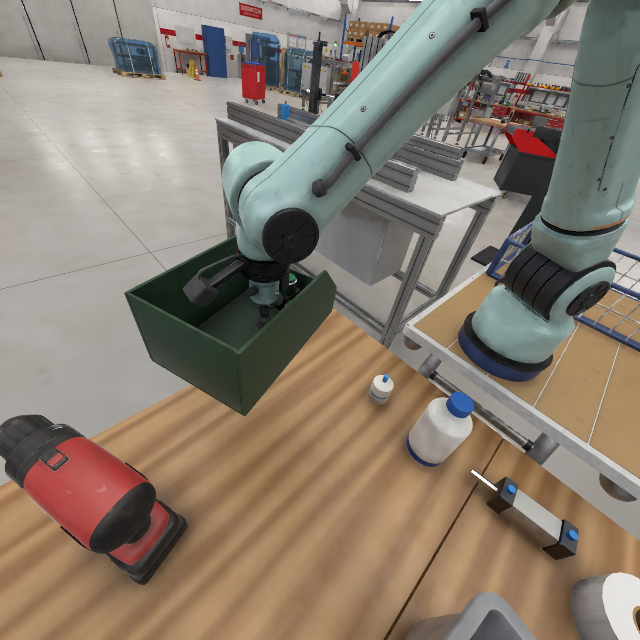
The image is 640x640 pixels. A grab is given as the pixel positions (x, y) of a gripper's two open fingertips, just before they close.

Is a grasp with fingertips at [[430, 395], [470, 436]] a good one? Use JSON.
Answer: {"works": true}

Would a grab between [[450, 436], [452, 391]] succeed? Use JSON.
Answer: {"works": true}

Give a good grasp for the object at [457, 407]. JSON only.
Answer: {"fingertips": [[430, 397], [474, 433]]}

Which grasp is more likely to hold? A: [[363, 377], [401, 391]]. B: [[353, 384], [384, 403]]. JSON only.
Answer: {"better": "A", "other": "misses"}

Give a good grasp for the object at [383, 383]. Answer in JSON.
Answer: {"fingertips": [[366, 379], [397, 396]]}

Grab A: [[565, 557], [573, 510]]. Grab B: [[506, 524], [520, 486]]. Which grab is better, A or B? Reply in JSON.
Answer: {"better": "B", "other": "off_balance"}

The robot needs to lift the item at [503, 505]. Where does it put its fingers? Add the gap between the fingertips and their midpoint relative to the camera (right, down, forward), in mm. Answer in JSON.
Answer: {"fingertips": [[517, 535], [523, 489]], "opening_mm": 83, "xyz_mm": [332, 317, 480]}

